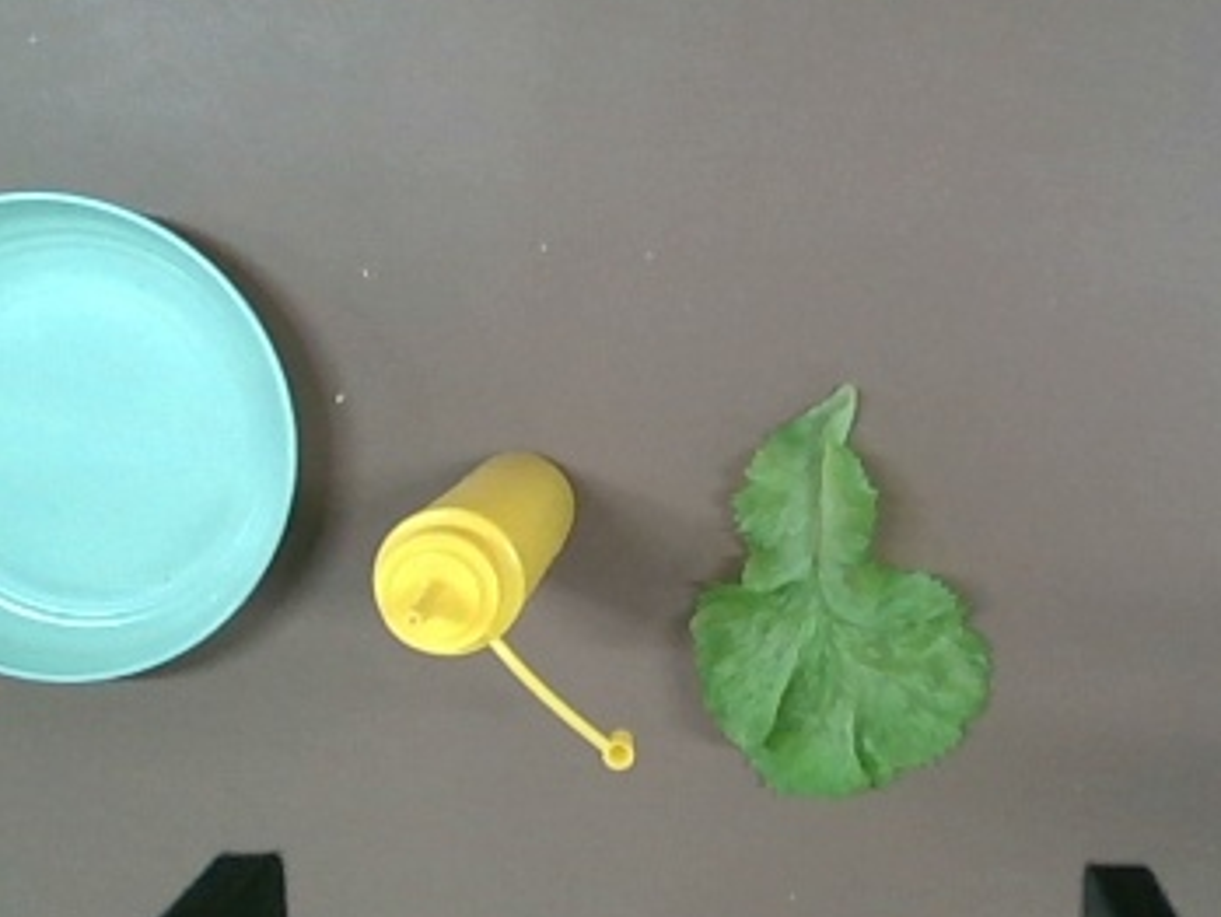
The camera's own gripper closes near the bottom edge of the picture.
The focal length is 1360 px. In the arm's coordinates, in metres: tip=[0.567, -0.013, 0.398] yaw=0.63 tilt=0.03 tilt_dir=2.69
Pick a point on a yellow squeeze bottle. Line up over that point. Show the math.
Yellow squeeze bottle: pixel (470, 554)
Going straight down, the gripper lands at: (766, 465)
Gap right in the picture ≈ -0.089 m
Gap up in the picture ≈ -0.008 m
Picture right, in the arm's axes = (cos(yaw), sin(yaw)) = (cos(0.63), sin(0.63)) = (0.808, 0.589)
Picture up, in the arm's axes = (-sin(yaw), cos(yaw)) = (-0.589, 0.808)
Move = gap right × picture right + gap up × picture up = -0.089 × (0.808, 0.589) + (-0.008) × (-0.589, 0.808) = (-0.067, -0.059) m
New position = tip + move = (0.567, -0.013) + (-0.067, -0.059) = (0.500, -0.072) m
Distance to move = √((-0.067)² + (-0.059)²) = 0.089 m
Lined up before moving (within 0.02 m)? 0.089 ≥ 0.02, so no
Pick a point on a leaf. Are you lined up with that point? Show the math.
Leaf: pixel (841, 659)
Going straight down, the gripper lands at: (766, 465)
Gap right in the picture ≈ 0.030 m
Gap up in the picture ≈ -0.081 m
Picture right, in the arm's axes = (cos(yaw), sin(yaw)) = (cos(0.63), sin(0.63)) = (0.808, 0.589)
Picture up, in the arm's axes = (-sin(yaw), cos(yaw)) = (-0.589, 0.808)
Move = gap right × picture right + gap up × picture up = 0.030 × (0.808, 0.589) + (-0.081) × (-0.589, 0.808) = (0.072, -0.048) m
New position = tip + move = (0.567, -0.013) + (0.072, -0.048) = (0.639, -0.061) m
Distance to move = √(0.072² + (-0.048)²) = 0.087 m
Lined up (within 0.02 m)? 0.087 ≥ 0.02, so no
